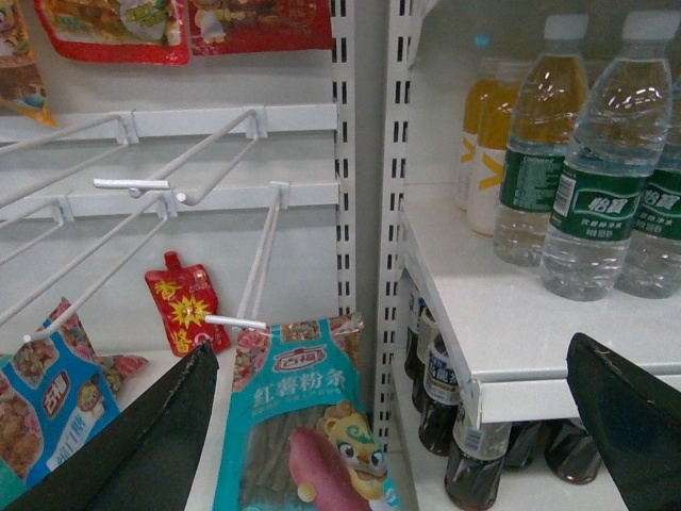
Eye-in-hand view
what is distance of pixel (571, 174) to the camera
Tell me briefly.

Maybe 13.5 inches.

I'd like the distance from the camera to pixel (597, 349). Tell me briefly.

Estimated at 3.6 inches.

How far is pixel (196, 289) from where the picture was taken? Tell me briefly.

Looks like 24.5 inches.

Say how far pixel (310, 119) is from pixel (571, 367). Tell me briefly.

Around 18.4 inches.

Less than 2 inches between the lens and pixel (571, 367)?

No.

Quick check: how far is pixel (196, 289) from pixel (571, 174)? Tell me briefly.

About 19.7 inches, straight-line.

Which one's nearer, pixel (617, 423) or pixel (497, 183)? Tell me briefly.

Pixel (617, 423) is closer to the camera.

